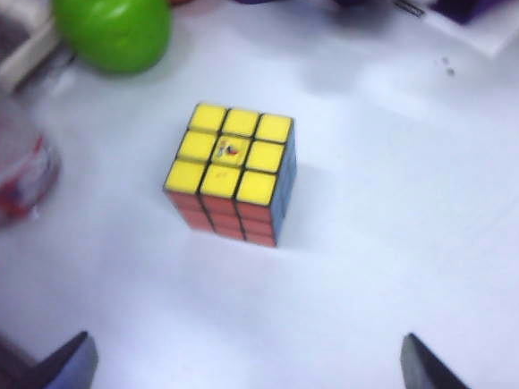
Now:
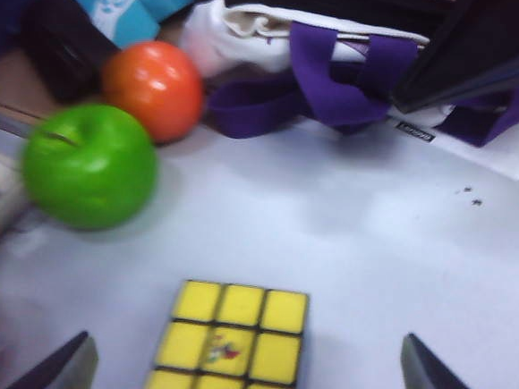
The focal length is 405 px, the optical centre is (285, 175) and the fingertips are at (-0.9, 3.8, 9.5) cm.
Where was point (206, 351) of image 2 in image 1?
[214, 150]
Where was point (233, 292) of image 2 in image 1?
[235, 114]
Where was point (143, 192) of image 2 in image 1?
[160, 42]
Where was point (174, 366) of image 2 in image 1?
[192, 157]
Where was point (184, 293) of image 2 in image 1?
[197, 112]
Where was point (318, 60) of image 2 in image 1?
out of view
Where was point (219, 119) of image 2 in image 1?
out of view
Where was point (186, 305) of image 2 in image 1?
[199, 120]
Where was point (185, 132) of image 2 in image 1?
out of view
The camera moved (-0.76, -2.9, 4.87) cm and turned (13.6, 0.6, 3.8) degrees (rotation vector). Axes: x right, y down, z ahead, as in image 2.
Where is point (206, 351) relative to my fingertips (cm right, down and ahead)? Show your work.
Match in image 1: (214, 150)
Lens distortion: small
Without the rotation = (214, 150) rotated by (-13.6, -0.6, -3.8) degrees = (210, 252)
Parallax in y = 252 - 351 = -99 px
Pixels from centre = 252 - 175 = 77 px
Depth = (focal length * move down - pixels from centre * move ahead) / parallax = (405 * (-2.9) - 77 * 4.87) / (-99) = (-1174.5 - 374.99) / (-99) = -1549.49 / (-99) = 15.7 cm
Right of the camera = (x - centre x) * depth / focal length = (206 - 285) * 15.7 / 405 = -3.1 cm
Down from the camera = (y - centre y) * depth / focal length = (351 - 175) * 15.7 / 405 = 6.8 cm
From the fingertips = (right, down, depth) - fingertips = (-3.1, 6.8, 15.7) - (-0.9, 3.8, 9.5) = (-2.2, 3.0, 6.2) cm
Between the fingers? no
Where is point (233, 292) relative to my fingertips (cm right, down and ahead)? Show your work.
Match in image 1: (235, 114)
Lens distortion: small
Without the rotation = (235, 114) rotated by (-13.6, -0.6, -3.8) degrees = (230, 214)
Parallax in y = 214 - 292 = -78 px
Pixels from centre = 214 - 175 = 39 px
Depth = (focal length * move down - pixels from centre * move ahead) / parallax = (405 * (-2.9) - 39 * 4.87) / (-78) = (-1174.5 - 189.93) / (-78) = -1364.43 / (-78) = 17.5 cm
Right of the camera = (x - centre x) * depth / focal length = (233 - 285) * 17.5 / 405 = -2.2 cm
Down from the camera = (y - centre y) * depth / focal length = (292 - 175) * 17.5 / 405 = 5.1 cm
From the fingertips = (right, down, depth) - fingertips = (-2.2, 5.1, 17.5) - (-0.9, 3.8, 9.5) = (-1.3, 1.3, 8.0) cm
Between the fingers? no
